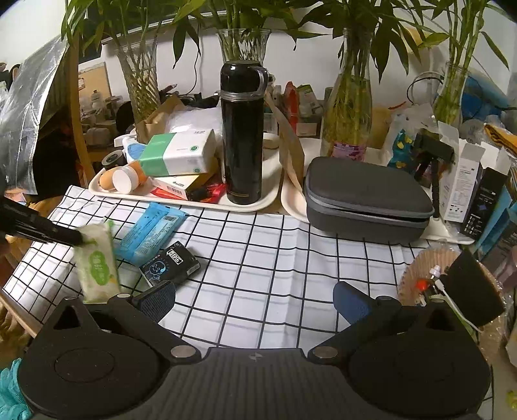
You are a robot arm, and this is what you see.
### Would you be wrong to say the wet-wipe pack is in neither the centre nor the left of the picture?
yes

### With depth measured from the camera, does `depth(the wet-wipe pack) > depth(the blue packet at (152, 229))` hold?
no

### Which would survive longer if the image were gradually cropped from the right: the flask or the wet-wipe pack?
the wet-wipe pack

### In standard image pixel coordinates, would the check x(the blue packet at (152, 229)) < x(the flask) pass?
yes

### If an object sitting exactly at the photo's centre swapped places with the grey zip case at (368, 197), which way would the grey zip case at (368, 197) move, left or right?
left

